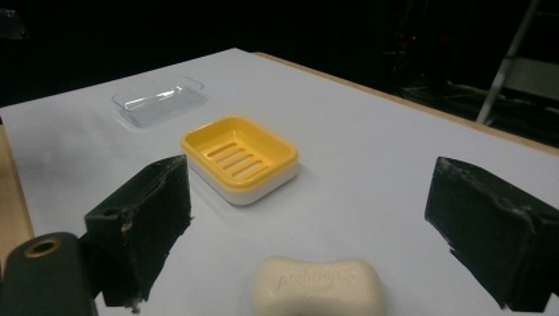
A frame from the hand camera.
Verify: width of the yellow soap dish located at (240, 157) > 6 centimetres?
Yes
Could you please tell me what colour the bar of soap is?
Cream or off-white
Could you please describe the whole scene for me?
A white surface with wooden edging holds a bar of soap at the front, a yellow and white slotted soap dish behind it, and a clear shallow dish further back. Dark gripper fingers reach in from the left and right. The background beyond the table is mostly black.
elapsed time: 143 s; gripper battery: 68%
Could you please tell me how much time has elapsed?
The elapsed time is 143 s.
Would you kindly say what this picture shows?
It shows a bar of soap, a yellow and white soap dish and a clear shallow dish on a white table, seen between two dark gripper fingers.
